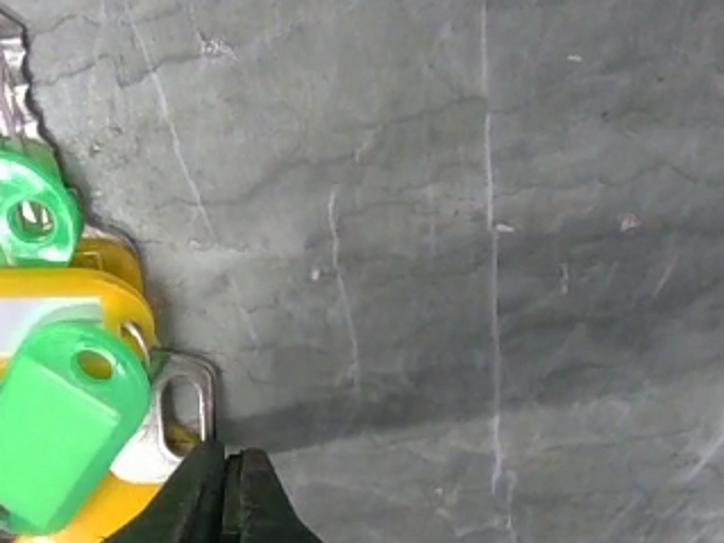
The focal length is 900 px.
Question: Judging by depth only, is pixel (482, 30) nearer to the viewer than pixel (48, 521)? Reply YES or NO.
Answer: YES

Question: Is pixel (250, 344) or is pixel (682, 37) the farther one from the camera?
Answer: pixel (250, 344)

Question: Pixel (103, 414): more than 23 centimeters from the lens or not? Reply YES or NO.
Answer: NO

Question: Is pixel (559, 185) out past 6 centimeters from the camera? Reply YES or NO.
Answer: YES

Question: So how far away from us is pixel (103, 398) in this picture, in centimeters?
Answer: 13.4 centimeters

